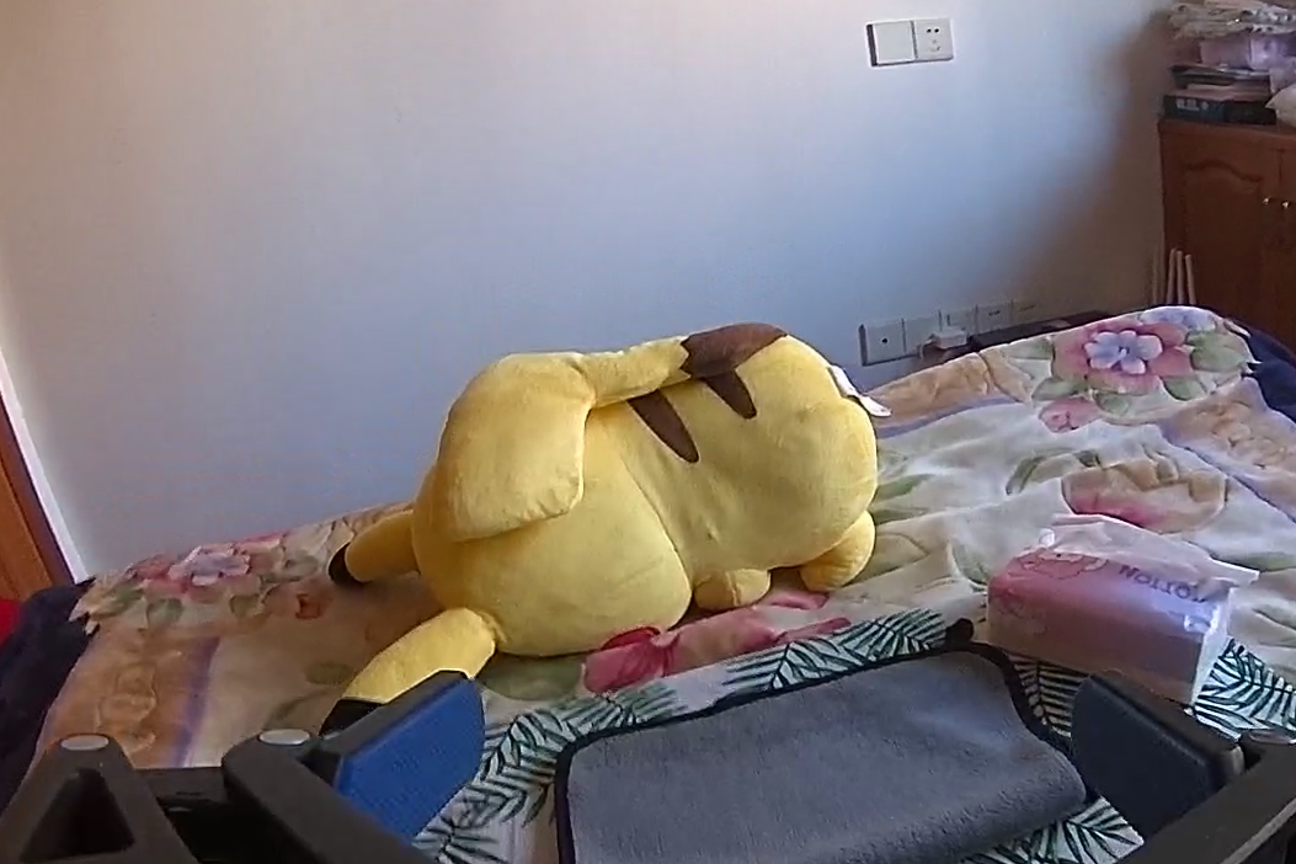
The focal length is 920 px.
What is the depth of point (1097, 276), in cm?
191.3
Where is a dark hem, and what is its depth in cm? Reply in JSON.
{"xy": [760, 694], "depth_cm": 59.6}
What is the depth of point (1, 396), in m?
1.297
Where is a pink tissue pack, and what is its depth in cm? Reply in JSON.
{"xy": [1109, 613], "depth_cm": 54.9}
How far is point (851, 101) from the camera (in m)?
1.642
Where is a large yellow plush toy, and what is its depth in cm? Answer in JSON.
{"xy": [641, 496], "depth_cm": 69.7}
